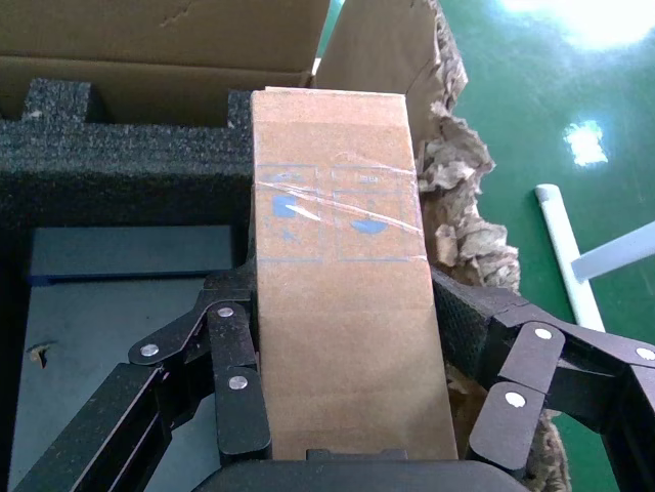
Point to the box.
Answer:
[340,257]

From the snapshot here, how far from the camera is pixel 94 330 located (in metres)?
0.340

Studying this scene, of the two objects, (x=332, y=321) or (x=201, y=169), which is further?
(x=201, y=169)

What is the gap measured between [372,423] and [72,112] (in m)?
0.297

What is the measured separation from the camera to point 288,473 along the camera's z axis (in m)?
0.067

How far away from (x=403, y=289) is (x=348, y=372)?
0.094ft

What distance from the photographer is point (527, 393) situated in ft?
0.286

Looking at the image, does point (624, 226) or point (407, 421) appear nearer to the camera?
point (407, 421)

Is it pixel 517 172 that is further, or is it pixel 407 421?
pixel 517 172

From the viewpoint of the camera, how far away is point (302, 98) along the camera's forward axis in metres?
0.143

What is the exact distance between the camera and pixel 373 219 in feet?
0.438

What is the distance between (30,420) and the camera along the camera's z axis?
30.6 cm

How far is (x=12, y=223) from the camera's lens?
1.068 ft

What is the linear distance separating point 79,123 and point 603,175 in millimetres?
1650

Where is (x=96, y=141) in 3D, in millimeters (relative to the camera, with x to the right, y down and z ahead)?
(-156, -70, 294)

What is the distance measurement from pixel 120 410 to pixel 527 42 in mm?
1916

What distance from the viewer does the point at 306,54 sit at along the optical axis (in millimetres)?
343

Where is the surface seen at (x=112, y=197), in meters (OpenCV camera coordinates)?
(-0.155, -0.035, 0.312)
